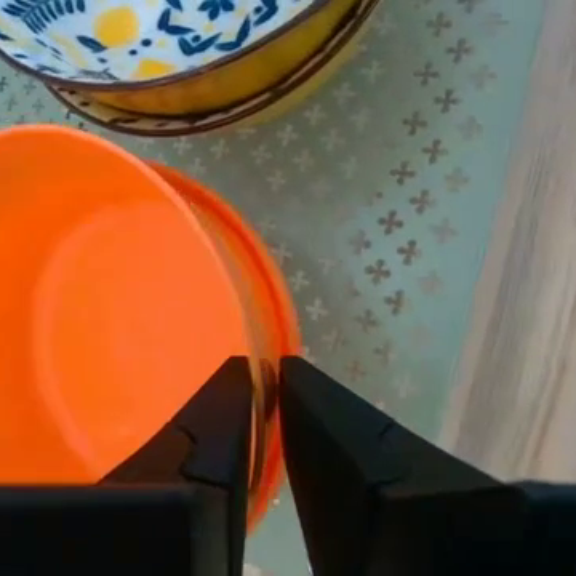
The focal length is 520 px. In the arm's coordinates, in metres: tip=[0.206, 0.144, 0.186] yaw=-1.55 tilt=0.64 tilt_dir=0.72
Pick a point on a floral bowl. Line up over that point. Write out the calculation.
Floral bowl: pixel (164, 56)
Going straight down, the gripper lands at: (395, 368)
Offset right in the picture ≈ -0.053 m
Offset up in the picture ≈ 0.111 m
Picture right, in the arm's axes = (cos(yaw), sin(yaw)) = (cos(-1.55), sin(-1.55)) = (0.021, -1.000)
Picture up, in the arm's axes = (-sin(yaw), cos(yaw)) = (1.000, 0.021)
Move = offset right × picture right + offset up × picture up = -0.053 × (0.021, -1.000) + 0.111 × (1.000, 0.021) = (0.110, 0.055) m
Target = tip + move = (0.206, 0.144) + (0.110, 0.055) = (0.316, 0.199) m
Length of the move = √(0.110² + 0.055²) = 0.123 m
Lined up already (within 0.02 m)? 0.123 ≥ 0.02, so no
